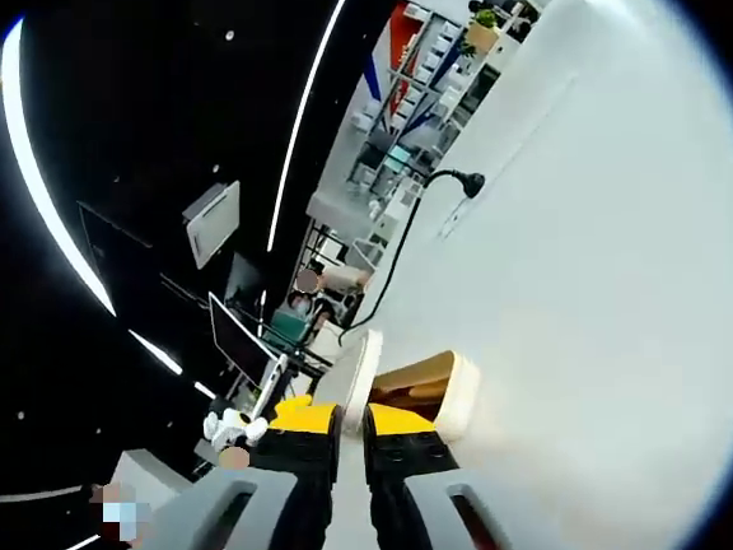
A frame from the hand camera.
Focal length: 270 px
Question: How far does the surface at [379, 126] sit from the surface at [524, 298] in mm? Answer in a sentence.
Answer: The direct distance between the surface at [524, 298] and the surface at [379, 126] works out to 5408 mm.

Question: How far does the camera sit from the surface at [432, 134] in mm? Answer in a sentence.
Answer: The distance from the camera to the surface at [432, 134] is 4068 mm.

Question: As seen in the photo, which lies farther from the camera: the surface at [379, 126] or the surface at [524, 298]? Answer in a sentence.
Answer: Ranking the surface at [379, 126] and the surface at [524, 298] by depth, the farther comes out as the surface at [379, 126].

